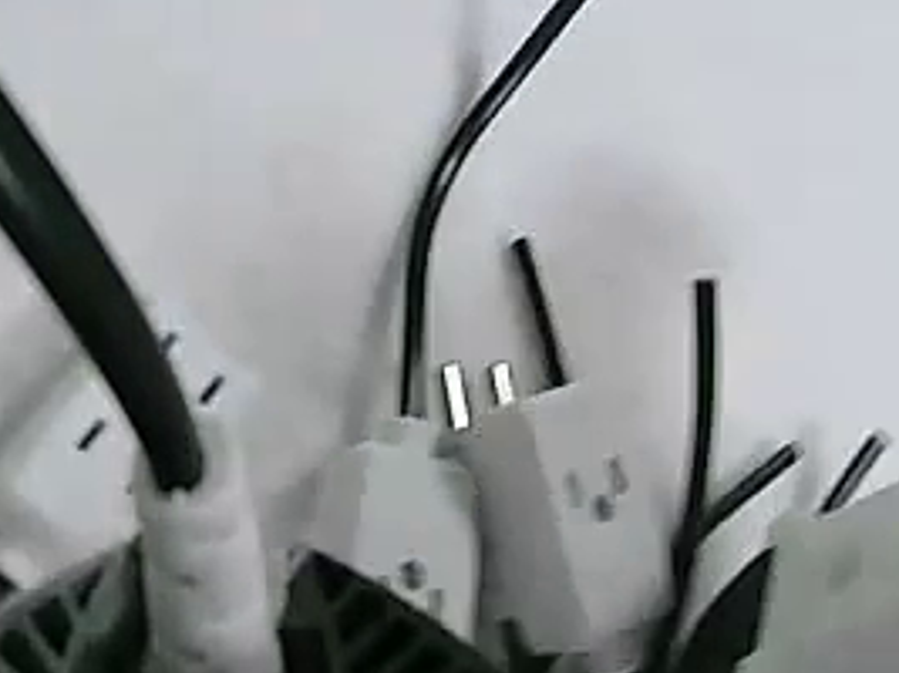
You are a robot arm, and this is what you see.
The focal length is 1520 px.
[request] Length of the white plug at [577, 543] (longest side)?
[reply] approximately 0.049 metres
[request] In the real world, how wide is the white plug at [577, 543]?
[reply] approximately 0.035 metres
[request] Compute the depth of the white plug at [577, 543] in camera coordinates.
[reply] approximately 0.290 metres
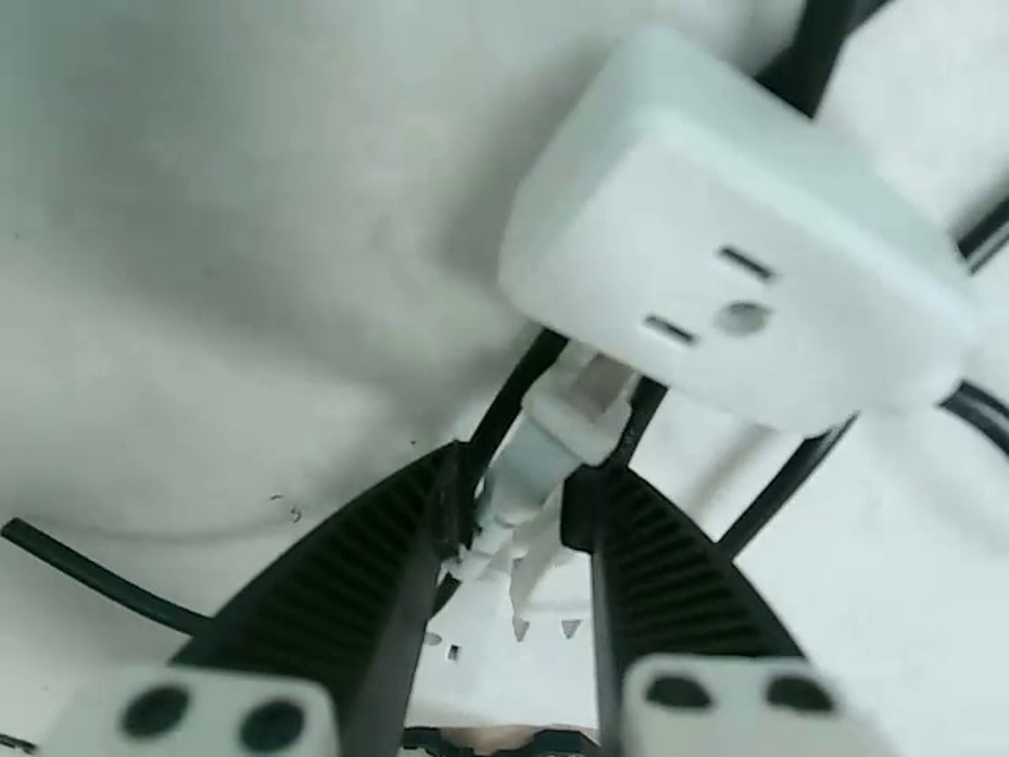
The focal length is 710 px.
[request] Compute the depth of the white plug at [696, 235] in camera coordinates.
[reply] approximately 0.076 metres
